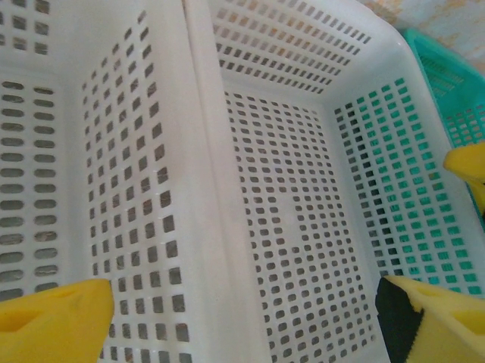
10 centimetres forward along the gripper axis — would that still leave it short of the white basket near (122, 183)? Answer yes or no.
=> no
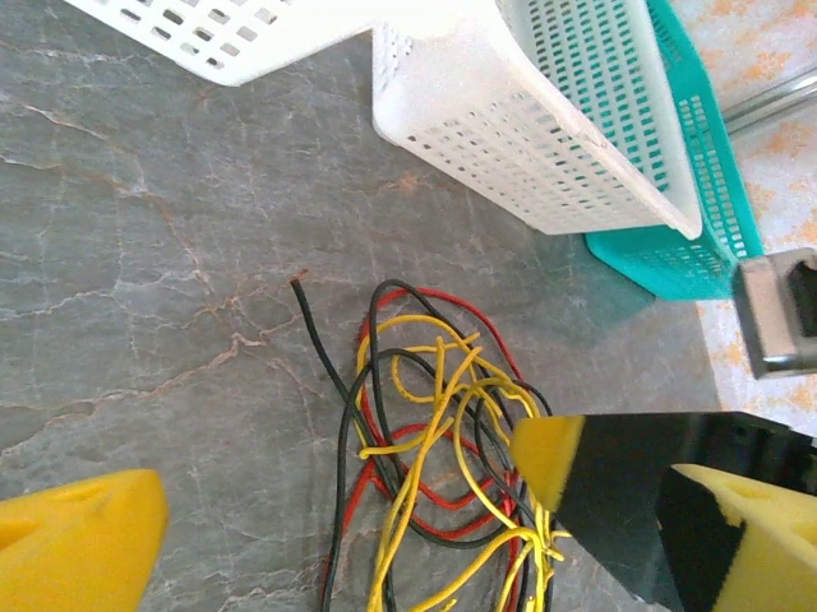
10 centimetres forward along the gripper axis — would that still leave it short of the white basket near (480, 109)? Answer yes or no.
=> yes
